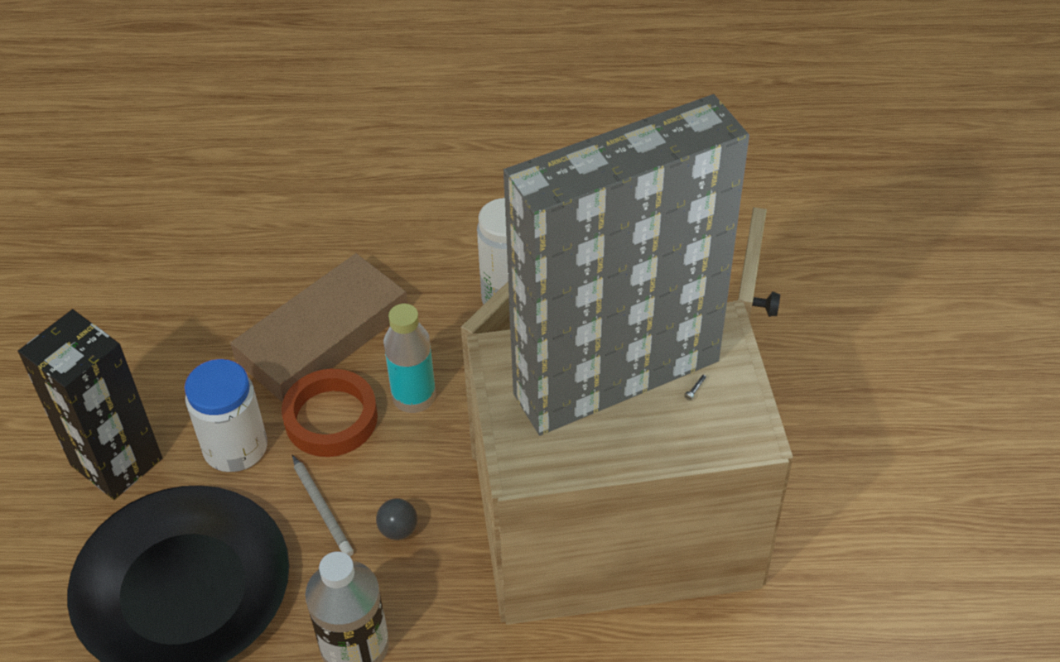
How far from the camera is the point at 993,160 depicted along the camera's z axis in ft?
6.03

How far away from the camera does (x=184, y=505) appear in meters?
1.51

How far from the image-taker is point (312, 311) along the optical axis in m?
1.65

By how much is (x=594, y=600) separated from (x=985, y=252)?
0.68m

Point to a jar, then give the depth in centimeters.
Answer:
[225,415], 148.3 centimeters

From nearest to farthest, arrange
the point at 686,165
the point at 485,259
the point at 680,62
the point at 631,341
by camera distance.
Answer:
1. the point at 686,165
2. the point at 631,341
3. the point at 485,259
4. the point at 680,62

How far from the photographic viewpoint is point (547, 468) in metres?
1.29

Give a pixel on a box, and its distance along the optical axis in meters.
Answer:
(92, 402), 1.429 meters

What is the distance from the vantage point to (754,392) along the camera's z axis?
4.380ft

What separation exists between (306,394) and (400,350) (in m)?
0.15

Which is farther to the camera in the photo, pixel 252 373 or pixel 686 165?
pixel 252 373

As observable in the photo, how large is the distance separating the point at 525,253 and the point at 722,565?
1.431ft

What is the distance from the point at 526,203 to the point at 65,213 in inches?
36.01

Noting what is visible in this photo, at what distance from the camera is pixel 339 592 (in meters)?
1.32

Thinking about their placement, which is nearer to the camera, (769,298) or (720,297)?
(720,297)

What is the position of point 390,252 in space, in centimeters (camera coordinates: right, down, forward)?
(-16.8, -9.4, 175.7)

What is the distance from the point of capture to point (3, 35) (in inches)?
79.89

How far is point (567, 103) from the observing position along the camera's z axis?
6.300 feet

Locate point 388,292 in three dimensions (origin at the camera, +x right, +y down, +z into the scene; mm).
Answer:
(-161, -44, 1669)
